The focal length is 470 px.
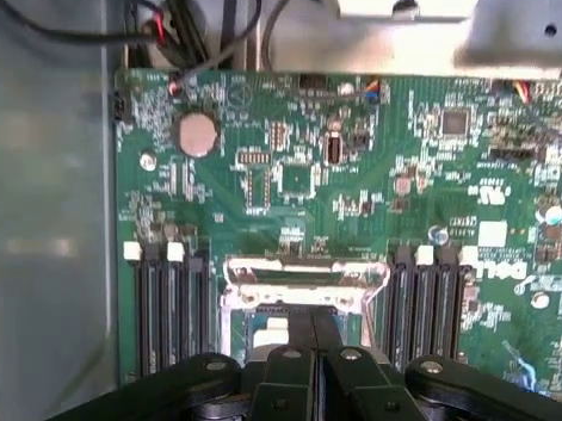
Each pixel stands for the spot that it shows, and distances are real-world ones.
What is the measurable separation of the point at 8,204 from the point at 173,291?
105 mm

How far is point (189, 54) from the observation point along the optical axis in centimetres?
22.2

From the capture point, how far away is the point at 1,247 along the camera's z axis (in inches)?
5.56

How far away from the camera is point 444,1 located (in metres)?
0.13

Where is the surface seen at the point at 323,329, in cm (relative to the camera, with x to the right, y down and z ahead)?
(1.2, 3.3, 13.4)

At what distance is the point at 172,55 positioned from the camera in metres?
0.20

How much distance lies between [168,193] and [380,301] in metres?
0.12

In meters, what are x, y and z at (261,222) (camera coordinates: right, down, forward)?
(-0.009, 0.006, 0.230)

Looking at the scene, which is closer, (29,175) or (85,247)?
(29,175)

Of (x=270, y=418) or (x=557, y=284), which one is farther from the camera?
(x=557, y=284)

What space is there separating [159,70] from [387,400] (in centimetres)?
18.1

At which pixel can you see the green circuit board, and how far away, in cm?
(366, 169), 22.4 cm

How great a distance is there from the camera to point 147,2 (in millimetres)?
225

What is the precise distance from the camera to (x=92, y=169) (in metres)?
0.21

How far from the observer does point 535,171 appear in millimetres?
224

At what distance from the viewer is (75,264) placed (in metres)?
0.19

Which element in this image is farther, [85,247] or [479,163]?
[479,163]

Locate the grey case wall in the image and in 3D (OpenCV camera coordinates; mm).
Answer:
(7, 194), at (-84, -5, 142)

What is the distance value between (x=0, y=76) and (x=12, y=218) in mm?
44
